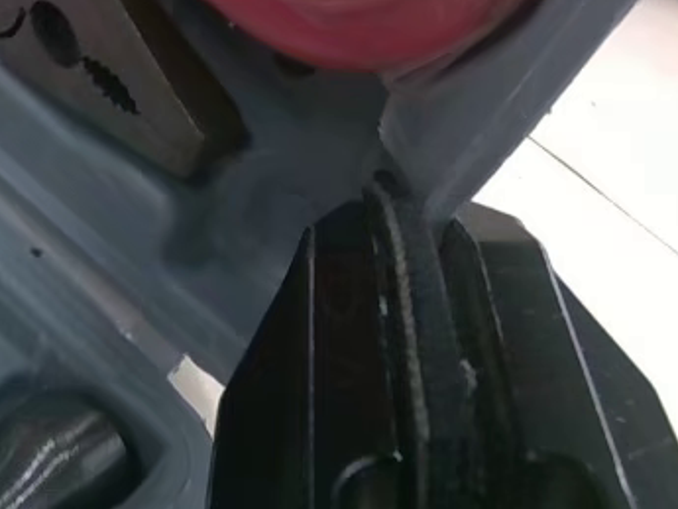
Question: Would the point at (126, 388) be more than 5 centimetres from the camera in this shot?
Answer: yep

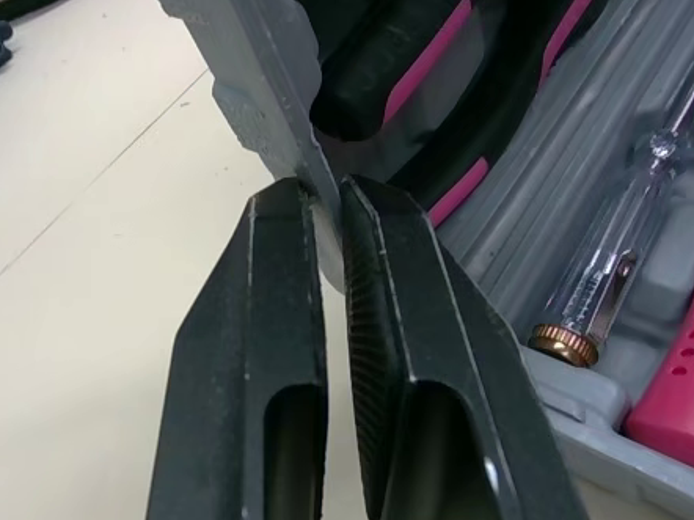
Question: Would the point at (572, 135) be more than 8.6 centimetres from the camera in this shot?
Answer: yep

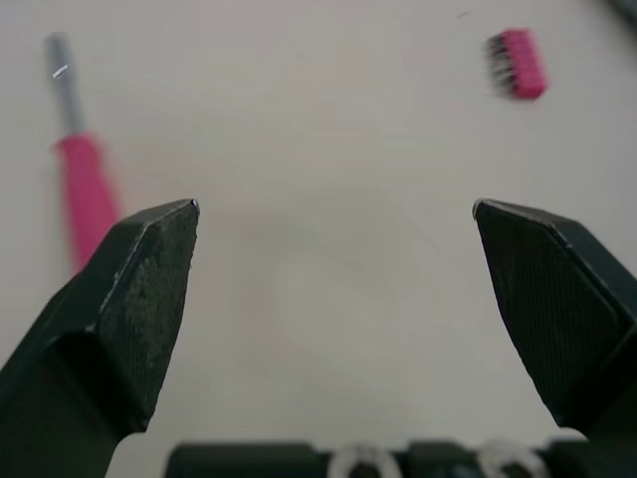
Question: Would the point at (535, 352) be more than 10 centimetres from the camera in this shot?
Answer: nope

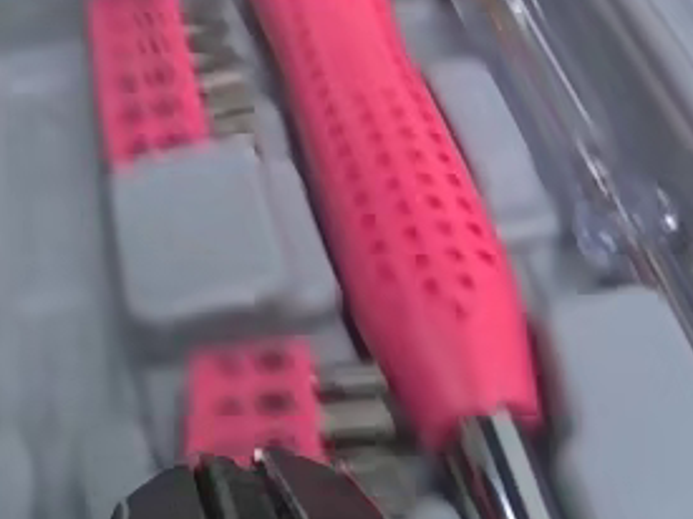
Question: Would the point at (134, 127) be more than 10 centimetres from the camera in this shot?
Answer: yep

